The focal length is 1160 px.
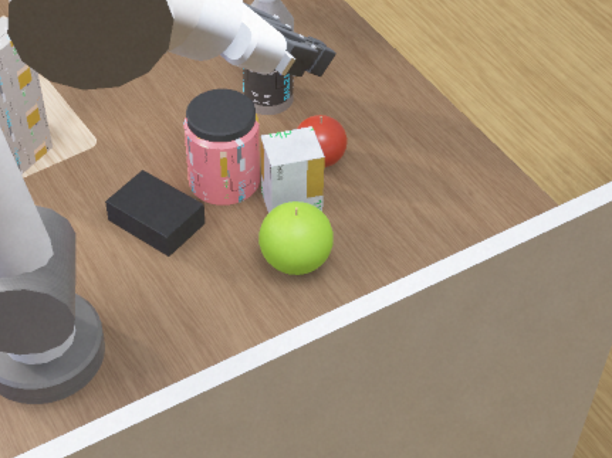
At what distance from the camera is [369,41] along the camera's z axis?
5.151 ft

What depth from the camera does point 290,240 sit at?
1.238 metres

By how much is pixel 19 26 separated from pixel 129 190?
64.8cm

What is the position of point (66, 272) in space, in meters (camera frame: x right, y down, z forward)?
(-0.229, 0.042, 1.095)

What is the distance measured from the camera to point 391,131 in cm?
145.1

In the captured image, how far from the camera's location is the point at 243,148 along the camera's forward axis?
1.298 m

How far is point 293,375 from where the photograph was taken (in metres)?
1.064

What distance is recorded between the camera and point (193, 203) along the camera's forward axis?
131.5cm

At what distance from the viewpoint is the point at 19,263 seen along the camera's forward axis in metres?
1.050

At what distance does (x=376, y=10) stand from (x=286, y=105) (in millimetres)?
1283

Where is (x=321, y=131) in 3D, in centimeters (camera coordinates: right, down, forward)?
(1.8, -11.5, 136.5)

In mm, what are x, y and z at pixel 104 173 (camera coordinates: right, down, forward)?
(-245, -67, 1394)

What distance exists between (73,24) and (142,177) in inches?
25.87

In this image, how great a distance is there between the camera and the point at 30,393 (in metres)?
1.149

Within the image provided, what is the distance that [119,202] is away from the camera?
131.5 cm
